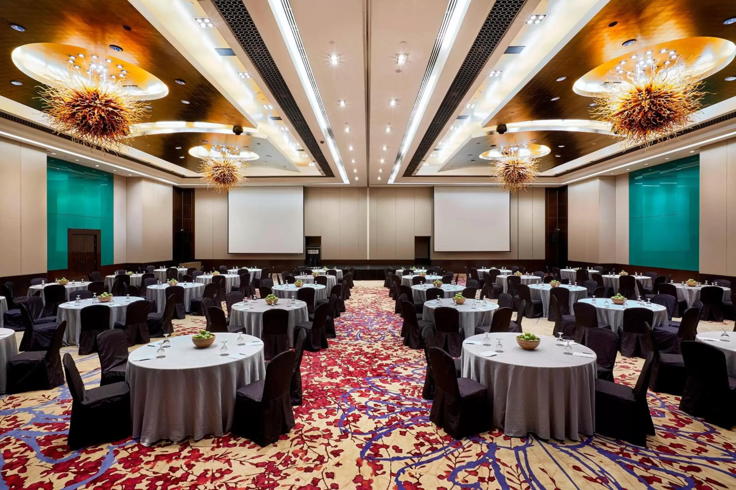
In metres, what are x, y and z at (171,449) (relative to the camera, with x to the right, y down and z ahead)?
(-1.84, 1.92, 3.45)

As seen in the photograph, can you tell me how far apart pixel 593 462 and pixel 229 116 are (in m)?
9.86

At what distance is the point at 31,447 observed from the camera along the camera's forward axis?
349 centimetres

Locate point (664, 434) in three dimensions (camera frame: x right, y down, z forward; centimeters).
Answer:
(303, 193, 376)

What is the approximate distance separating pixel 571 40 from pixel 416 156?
294 inches

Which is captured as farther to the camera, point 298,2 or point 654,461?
point 298,2

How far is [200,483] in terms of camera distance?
2980 millimetres

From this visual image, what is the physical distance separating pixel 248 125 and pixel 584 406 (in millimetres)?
10187

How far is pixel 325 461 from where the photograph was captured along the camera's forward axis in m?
3.32

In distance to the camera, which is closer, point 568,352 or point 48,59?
point 568,352

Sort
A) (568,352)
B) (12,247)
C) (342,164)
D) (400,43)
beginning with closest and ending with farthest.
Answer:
(568,352) < (400,43) < (12,247) < (342,164)

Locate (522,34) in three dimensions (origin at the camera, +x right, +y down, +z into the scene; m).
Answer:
(2.68, -3.65, 6.40)

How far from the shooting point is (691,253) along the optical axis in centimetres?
1222

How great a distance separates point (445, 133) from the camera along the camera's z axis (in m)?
10.5

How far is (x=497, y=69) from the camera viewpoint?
25.6ft

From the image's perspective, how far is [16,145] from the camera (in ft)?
34.6

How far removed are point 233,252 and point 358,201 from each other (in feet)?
23.6

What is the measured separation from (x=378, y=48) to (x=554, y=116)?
20.1 feet

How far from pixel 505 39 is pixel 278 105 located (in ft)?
15.7

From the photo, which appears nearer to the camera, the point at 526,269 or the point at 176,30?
the point at 176,30

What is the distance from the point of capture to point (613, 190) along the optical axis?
16.0 meters

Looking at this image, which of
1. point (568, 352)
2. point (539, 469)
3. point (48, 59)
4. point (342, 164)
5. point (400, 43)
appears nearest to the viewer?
point (539, 469)

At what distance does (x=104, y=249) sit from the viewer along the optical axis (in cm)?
1505
